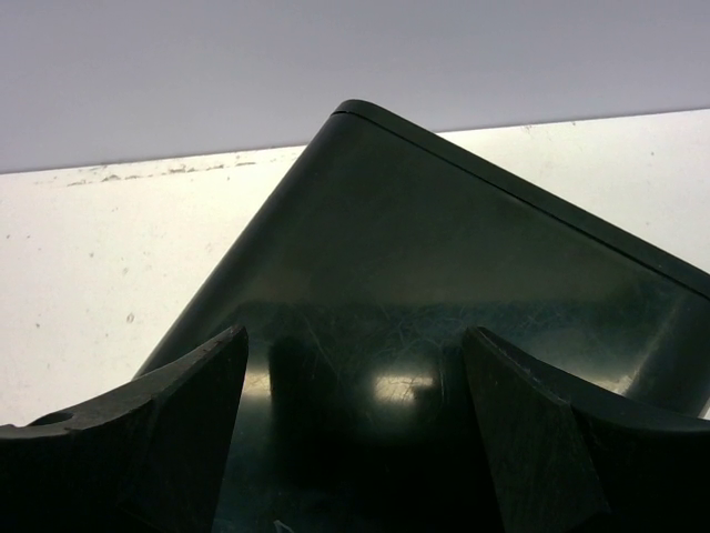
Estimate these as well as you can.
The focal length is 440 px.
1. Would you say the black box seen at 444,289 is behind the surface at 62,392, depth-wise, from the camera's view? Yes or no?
No.
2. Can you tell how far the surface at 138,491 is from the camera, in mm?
Somewhere near 76 mm.
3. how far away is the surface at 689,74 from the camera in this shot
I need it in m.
It's about 0.31 m away.
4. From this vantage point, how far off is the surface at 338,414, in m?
That's 0.15 m.
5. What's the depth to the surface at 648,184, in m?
Approximately 0.34 m.
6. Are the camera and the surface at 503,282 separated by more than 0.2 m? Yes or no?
No.
